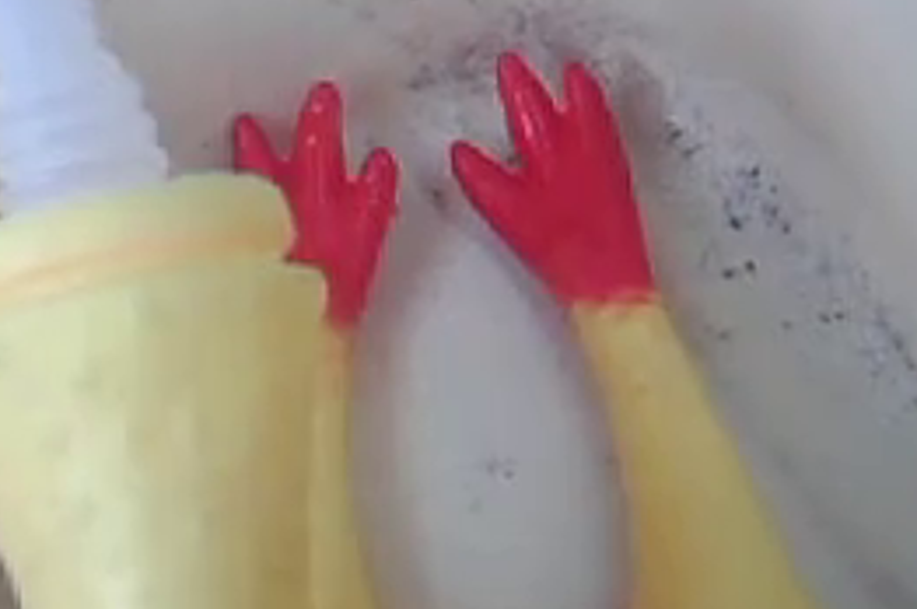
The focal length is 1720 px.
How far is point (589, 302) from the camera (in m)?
0.260
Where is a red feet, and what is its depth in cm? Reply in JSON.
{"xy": [561, 201], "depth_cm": 26.7}
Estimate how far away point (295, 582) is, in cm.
15.6
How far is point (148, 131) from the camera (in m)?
0.157
